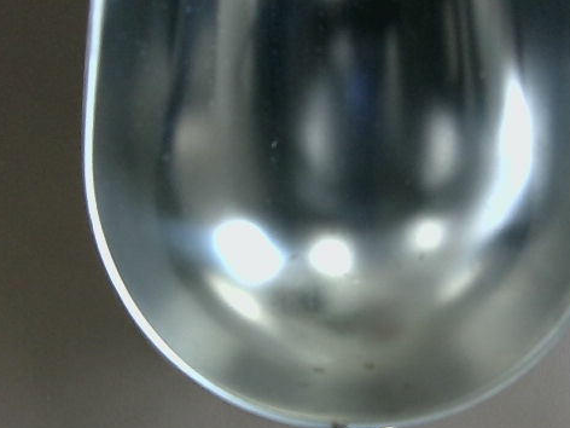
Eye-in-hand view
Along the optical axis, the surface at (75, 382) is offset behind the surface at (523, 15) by 3.5 centimetres.
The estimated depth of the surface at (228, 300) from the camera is 12.5 centimetres.
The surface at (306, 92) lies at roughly 13.2 centimetres from the camera.
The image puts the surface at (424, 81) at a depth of 13.2 centimetres.
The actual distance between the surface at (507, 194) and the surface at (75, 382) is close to 13.2 centimetres.
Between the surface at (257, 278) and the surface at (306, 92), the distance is 4.5 centimetres.
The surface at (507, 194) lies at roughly 13.3 centimetres from the camera.
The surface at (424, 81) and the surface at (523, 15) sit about 2.7 centimetres from each other.
